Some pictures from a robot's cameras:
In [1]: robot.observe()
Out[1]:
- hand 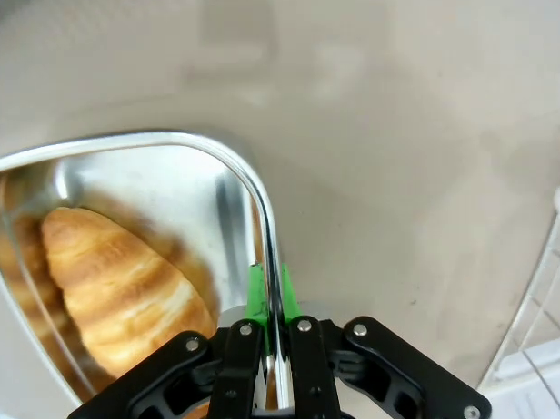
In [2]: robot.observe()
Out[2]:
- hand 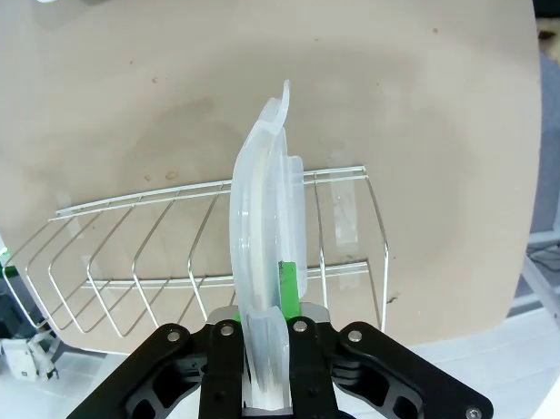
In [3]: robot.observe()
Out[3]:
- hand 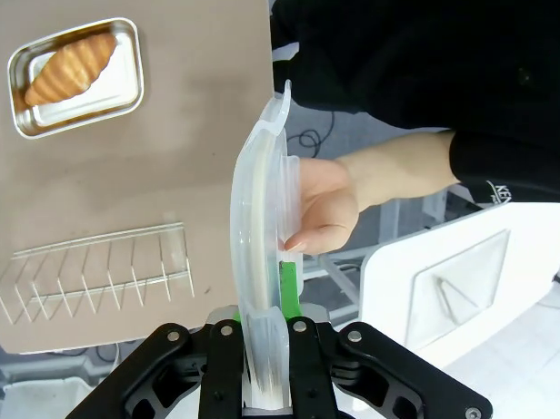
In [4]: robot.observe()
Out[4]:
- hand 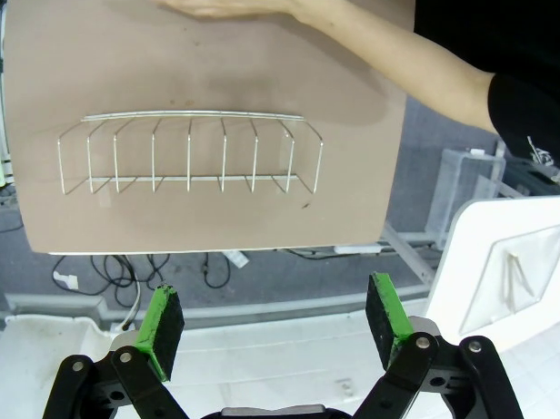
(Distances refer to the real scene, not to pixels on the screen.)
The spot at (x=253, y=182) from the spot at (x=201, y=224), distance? 100 mm.
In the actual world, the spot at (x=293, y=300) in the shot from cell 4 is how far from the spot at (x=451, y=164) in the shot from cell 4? 1087 mm.
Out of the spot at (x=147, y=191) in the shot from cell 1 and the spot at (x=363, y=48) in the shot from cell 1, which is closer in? The spot at (x=363, y=48) in the shot from cell 1.
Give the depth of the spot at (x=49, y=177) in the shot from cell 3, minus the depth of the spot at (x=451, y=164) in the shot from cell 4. -1088 mm.
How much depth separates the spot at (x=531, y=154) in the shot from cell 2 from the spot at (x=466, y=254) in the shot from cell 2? 44 mm.
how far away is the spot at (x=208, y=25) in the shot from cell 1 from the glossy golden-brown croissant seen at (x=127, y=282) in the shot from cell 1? 119 mm.
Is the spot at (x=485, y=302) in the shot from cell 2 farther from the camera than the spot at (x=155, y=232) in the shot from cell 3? Nope.
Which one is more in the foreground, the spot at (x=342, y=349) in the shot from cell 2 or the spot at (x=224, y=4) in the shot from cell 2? The spot at (x=342, y=349) in the shot from cell 2.
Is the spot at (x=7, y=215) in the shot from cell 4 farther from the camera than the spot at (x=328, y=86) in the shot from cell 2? Yep.
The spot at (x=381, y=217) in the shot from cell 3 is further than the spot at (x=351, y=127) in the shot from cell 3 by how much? 232 mm.
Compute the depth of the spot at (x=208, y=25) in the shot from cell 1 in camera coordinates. 118 mm.
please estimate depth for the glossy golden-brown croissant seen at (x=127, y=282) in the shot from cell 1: 140 mm.
